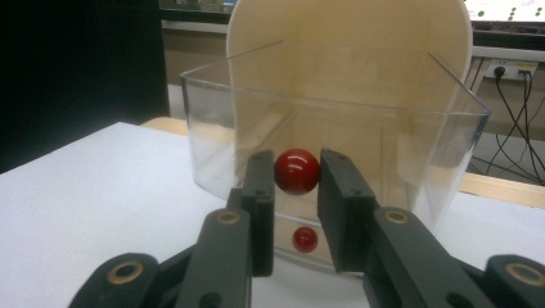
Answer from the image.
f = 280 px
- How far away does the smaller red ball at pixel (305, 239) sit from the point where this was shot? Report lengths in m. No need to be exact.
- Depth: 0.18 metres.
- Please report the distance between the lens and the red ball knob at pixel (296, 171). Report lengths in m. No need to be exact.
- Close to 0.10 metres.
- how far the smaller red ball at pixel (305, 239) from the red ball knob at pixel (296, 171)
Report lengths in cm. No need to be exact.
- Just about 10 centimetres.
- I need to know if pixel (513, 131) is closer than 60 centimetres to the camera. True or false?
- False.
